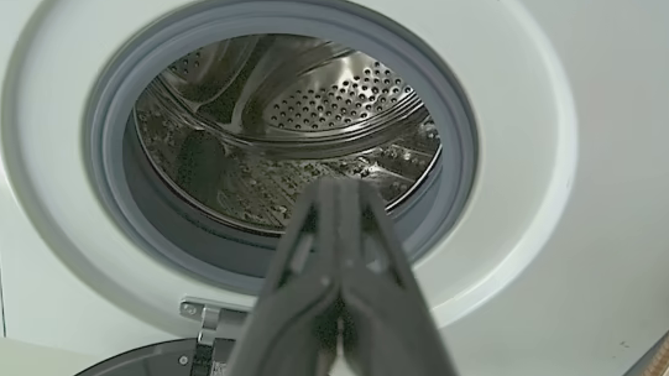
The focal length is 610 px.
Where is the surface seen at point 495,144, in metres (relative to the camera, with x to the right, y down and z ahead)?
(0.135, -0.039, 0.520)

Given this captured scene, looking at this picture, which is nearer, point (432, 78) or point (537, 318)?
point (432, 78)

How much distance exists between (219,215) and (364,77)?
0.347 meters

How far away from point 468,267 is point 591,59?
25.1cm

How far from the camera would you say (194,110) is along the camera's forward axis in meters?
0.926

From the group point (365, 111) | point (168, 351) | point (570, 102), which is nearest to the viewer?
point (570, 102)

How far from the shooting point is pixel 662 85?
464mm

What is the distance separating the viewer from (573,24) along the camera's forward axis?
429 millimetres

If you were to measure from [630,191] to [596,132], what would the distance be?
8.0cm

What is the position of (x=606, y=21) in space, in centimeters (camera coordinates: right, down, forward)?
(19.1, -11.8, 42.8)

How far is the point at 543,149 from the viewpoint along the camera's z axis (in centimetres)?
52.1

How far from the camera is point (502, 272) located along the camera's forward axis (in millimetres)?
614

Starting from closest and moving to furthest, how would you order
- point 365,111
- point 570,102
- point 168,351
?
point 570,102
point 168,351
point 365,111

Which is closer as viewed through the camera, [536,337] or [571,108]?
[571,108]

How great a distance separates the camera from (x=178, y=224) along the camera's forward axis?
2.080 feet

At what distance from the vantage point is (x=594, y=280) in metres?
0.613

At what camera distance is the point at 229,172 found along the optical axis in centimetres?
84.9

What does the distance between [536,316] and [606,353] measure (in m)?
0.120

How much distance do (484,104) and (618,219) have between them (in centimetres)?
17.9

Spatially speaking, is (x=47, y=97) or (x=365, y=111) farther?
(x=365, y=111)

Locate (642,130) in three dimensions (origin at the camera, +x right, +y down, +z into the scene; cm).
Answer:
(24.7, -4.7, 49.3)

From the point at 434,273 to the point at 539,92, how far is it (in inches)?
8.90

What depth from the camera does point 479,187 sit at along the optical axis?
551 millimetres
